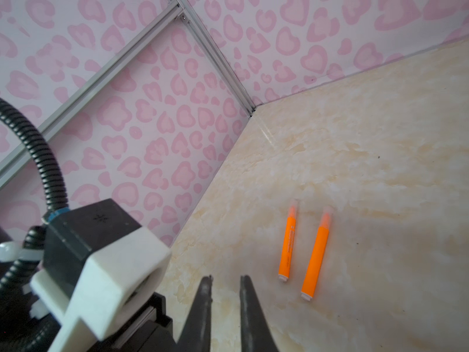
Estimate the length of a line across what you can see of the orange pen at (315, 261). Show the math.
Physical size ≈ 13.6 cm
Opposite edges: (305, 299), (331, 206)
Size in the image = √((331 - 305)² + (299 - 206)²) = 97 px
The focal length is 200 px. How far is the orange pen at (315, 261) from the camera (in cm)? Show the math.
Depth = focal length · physical size / size in the image = 200 · 13.6 / 97 = 28.0 cm
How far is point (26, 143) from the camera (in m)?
0.11
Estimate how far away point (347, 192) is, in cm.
32.0
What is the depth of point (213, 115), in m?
0.73
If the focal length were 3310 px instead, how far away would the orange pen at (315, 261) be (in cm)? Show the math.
Depth = focal length · physical size / size in the image = 3310 · 13.6 / 97 = 464.1 cm
